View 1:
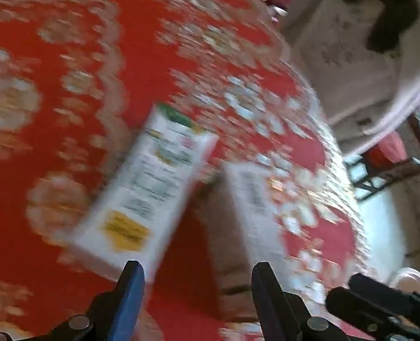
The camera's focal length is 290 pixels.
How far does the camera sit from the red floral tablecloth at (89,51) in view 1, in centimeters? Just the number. 25.3
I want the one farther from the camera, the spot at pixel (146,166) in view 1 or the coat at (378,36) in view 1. coat at (378,36) in view 1
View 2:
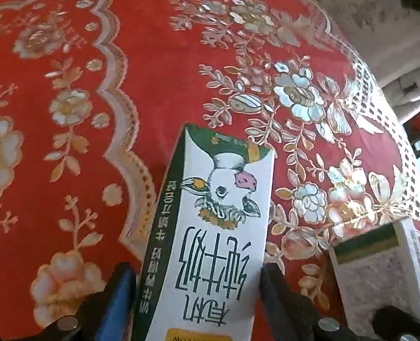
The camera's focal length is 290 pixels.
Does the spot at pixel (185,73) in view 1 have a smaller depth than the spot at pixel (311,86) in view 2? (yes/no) No
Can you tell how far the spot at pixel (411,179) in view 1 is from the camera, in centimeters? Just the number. 191.9
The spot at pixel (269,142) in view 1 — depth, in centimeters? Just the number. 29.1
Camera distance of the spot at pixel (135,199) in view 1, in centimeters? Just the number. 16.0
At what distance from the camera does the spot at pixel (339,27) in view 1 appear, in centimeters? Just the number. 74.5
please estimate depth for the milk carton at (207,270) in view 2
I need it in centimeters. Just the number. 10.7
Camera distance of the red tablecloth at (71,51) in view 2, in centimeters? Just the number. 18.7
